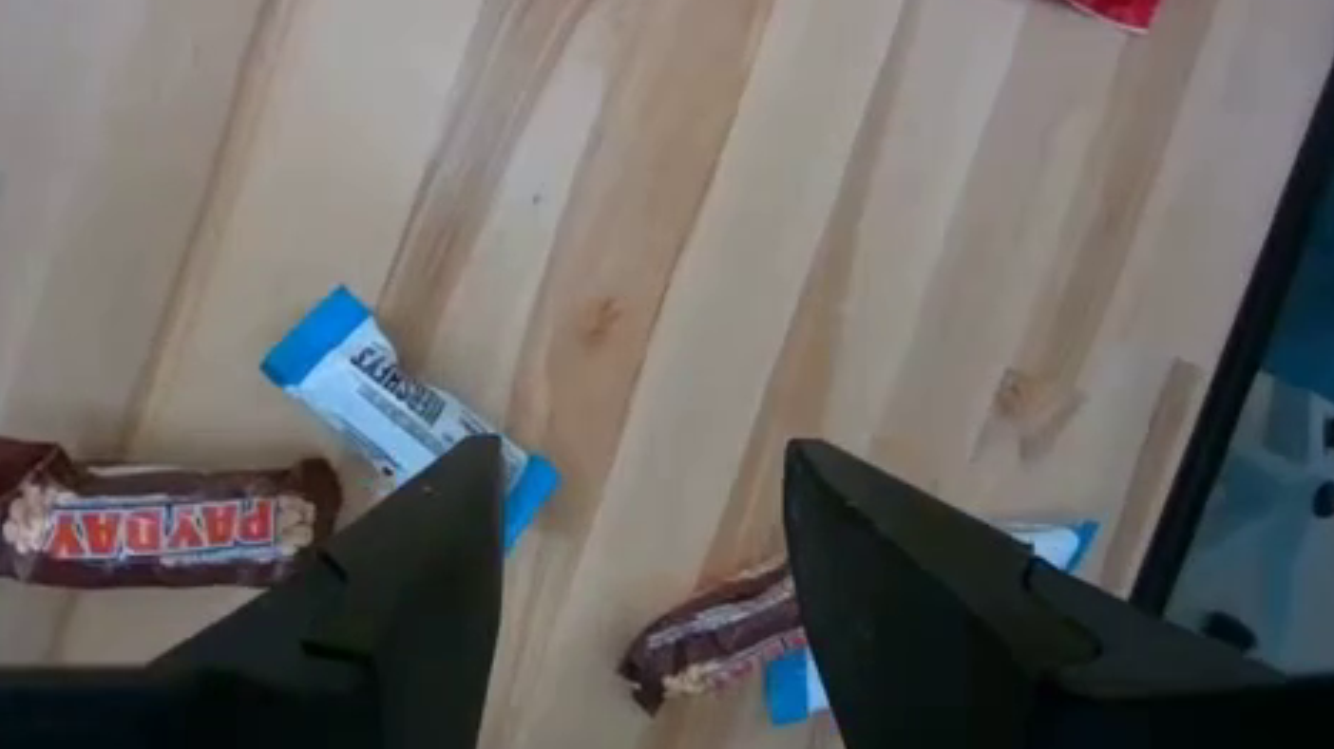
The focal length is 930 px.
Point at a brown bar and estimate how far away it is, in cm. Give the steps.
Location: (143, 511)
Endpoints: (139, 588), (148, 466)
Size in pixels = sqrt((148 - 139)**2 + (588 - 466)**2) = 122 px
True size ~ 3.2 cm
Depth = focal length * true size / size in pixels = 930 * 3.2 / 122 = 24.4 cm
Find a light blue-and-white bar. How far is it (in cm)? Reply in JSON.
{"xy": [409, 405], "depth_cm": 25.8}
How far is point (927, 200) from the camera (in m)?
0.32
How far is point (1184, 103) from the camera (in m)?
0.34
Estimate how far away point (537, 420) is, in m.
0.29
